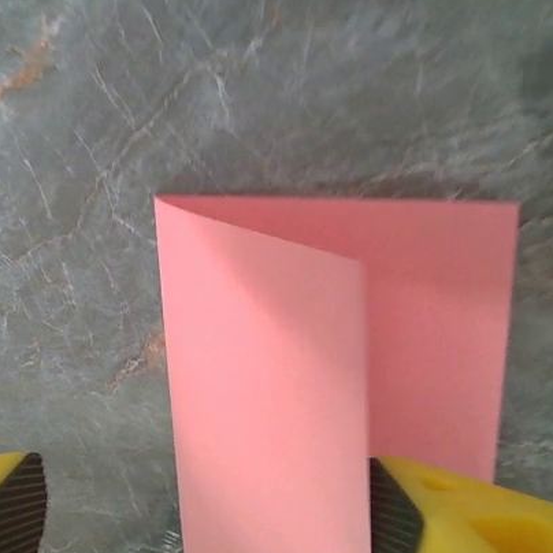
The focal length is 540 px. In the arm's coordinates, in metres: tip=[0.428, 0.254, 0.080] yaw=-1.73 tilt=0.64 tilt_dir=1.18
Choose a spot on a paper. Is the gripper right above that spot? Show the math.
Paper: at (336, 327)
Where the gripper would land: (328, 359)
Offset right in the image ≈ 0.001 m
Offset up in the image ≈ 0.008 m
Image right, in the arm's axes = (cos(yaw), sin(yaw)) = (cos(-1.73), sin(-1.73)) = (-0.159, -0.987)
Image up, in the arm's axes = (-sin(yaw), cos(yaw)) = (0.987, -0.159)
Move = offset right * image right + offset up * image up = 0.001 * (-0.159, -0.987) + 0.008 * (0.987, -0.159) = (0.008, -0.002) m
Goal = tip + move = (0.428, 0.254) + (0.008, -0.002) = (0.436, 0.252) m
Length of the move = sqrt(0.008^2 + (-0.002)^2) = 0.008 m
Lined up (within 0.02 m)? 0.008 < 0.02, so yes
